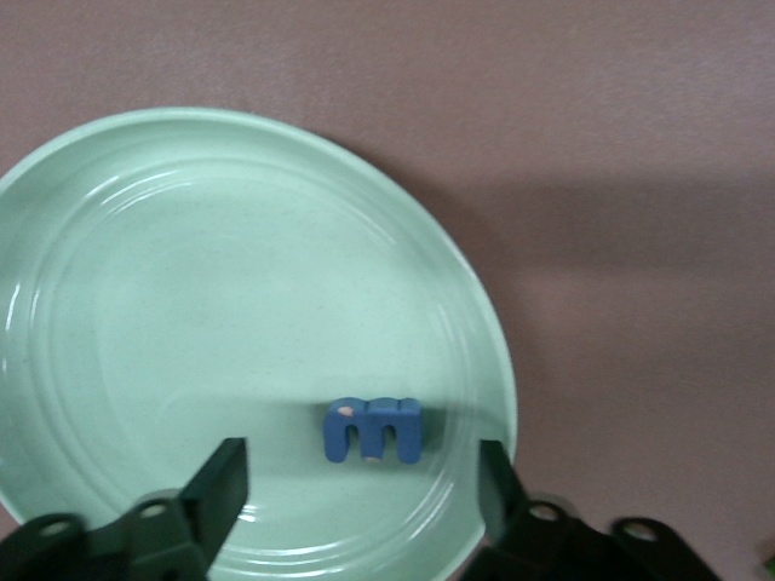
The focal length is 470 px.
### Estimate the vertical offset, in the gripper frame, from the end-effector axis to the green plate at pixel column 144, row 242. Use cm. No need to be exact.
8 cm up

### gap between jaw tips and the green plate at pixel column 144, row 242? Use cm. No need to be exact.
roughly 11 cm

